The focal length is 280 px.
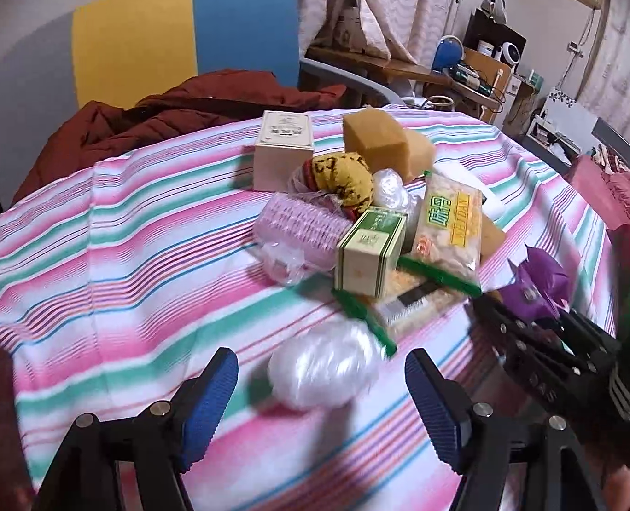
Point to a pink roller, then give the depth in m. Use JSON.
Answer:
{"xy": [302, 229], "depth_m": 0.188}

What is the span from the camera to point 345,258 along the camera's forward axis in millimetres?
158

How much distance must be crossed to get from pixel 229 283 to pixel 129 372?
89mm

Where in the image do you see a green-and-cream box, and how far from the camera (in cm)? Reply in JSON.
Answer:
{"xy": [371, 252], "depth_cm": 15.1}

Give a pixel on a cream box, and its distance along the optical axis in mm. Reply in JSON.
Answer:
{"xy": [283, 156], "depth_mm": 233}

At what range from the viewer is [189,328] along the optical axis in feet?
0.52

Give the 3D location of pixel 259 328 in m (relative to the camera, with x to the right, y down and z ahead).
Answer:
(-0.033, 0.044, 0.164)

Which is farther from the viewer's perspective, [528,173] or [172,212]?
[528,173]

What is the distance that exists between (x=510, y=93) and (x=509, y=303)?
2.37m

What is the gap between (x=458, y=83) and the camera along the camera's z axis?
4.379 ft

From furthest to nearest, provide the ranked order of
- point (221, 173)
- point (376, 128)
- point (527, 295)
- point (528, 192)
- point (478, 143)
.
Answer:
point (478, 143)
point (528, 192)
point (221, 173)
point (376, 128)
point (527, 295)

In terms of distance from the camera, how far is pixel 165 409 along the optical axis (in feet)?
0.23

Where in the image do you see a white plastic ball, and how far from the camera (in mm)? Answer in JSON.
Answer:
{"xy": [323, 374], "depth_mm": 120}

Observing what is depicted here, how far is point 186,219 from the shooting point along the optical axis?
0.725 feet

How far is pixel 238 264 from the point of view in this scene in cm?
19.4

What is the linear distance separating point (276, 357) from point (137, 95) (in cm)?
86.2

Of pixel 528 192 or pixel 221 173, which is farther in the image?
pixel 528 192

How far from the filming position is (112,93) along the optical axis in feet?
1.80

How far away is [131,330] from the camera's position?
154mm

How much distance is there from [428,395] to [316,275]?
0.12m

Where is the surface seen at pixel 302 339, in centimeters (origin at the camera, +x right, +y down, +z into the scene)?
(-0.6, 4.0, 13.1)
